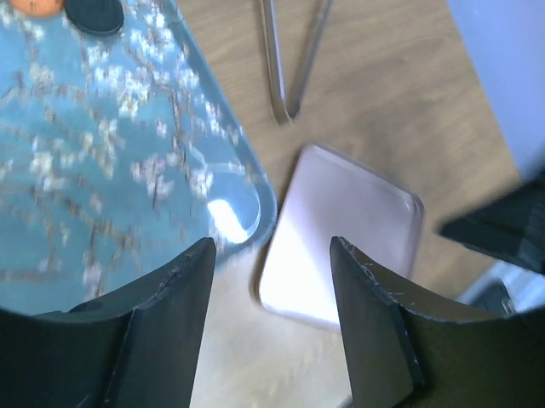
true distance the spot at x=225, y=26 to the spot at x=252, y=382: 14.4 in
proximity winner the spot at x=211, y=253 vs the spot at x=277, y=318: the spot at x=211, y=253
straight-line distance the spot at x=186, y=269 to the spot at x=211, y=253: 1.6 in
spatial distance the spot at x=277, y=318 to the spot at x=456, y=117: 15.2 in
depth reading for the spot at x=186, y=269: 4.2 in
